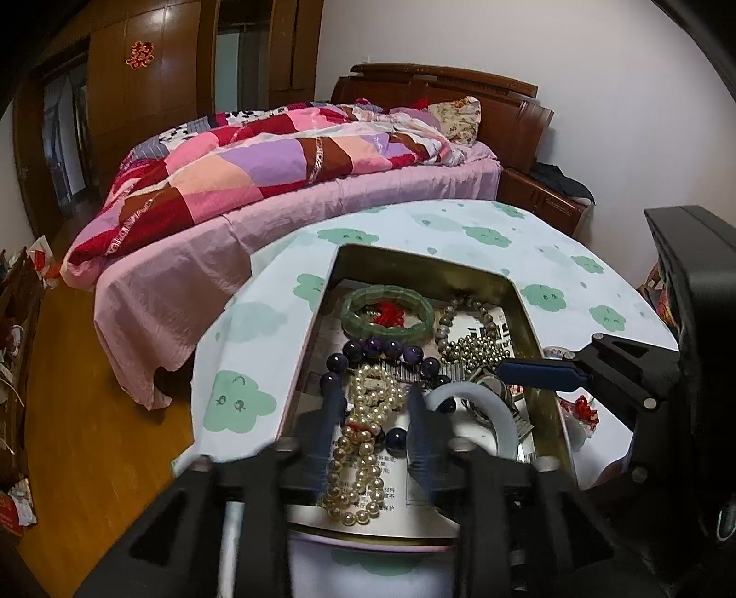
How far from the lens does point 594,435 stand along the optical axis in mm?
160

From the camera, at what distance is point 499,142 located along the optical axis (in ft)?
4.437

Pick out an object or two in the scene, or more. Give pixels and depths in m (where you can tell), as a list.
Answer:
- pearl necklace (364, 433)
- metal tin (414, 265): 0.222 m

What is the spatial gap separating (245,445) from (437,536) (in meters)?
0.113

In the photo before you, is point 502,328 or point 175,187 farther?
point 175,187

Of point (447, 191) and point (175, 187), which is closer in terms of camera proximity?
point (175, 187)

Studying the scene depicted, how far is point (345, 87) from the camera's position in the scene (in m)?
2.014

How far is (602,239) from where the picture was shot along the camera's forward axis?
1315mm

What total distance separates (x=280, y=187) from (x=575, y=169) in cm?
172.4

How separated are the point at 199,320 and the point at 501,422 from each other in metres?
0.743

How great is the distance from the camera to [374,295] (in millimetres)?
222

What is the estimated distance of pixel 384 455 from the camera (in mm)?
143

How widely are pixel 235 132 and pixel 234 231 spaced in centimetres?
48.8

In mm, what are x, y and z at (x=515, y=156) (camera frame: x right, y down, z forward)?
(862, -962, 1330)

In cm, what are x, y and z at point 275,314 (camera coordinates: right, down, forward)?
(-7.4, -0.2, 20.9)

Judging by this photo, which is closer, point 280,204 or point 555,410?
point 555,410

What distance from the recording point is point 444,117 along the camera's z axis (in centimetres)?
136.9

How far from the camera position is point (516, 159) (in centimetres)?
133.7
